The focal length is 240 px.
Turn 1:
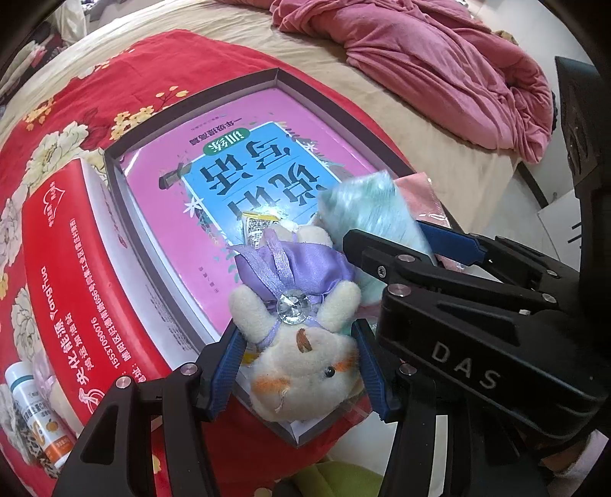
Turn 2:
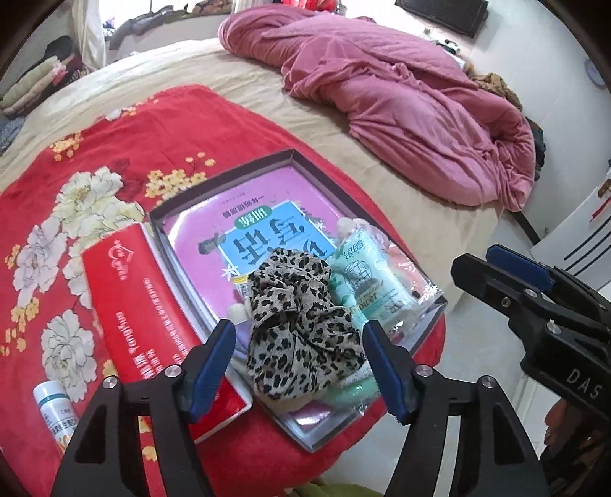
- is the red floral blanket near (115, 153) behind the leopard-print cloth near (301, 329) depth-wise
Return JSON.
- {"answer": true}
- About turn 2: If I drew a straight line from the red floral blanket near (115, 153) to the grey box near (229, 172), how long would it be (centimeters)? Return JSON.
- {"answer_cm": 27.1}
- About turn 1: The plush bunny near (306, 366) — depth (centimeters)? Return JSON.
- {"answer_cm": 8.7}
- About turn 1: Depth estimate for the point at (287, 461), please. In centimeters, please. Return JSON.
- {"answer_cm": 13.2}
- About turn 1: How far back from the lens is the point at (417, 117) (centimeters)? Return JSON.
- {"answer_cm": 28.8}
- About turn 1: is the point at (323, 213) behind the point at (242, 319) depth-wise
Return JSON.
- {"answer": true}
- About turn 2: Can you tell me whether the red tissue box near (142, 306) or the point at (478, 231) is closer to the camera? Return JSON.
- {"answer": "red tissue box near (142, 306)"}
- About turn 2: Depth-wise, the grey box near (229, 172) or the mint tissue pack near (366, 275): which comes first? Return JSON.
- {"answer": "mint tissue pack"}
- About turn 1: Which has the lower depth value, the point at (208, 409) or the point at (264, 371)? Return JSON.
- {"answer": "point at (208, 409)"}
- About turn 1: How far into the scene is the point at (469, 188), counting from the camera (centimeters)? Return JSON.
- {"answer_cm": 26.6}
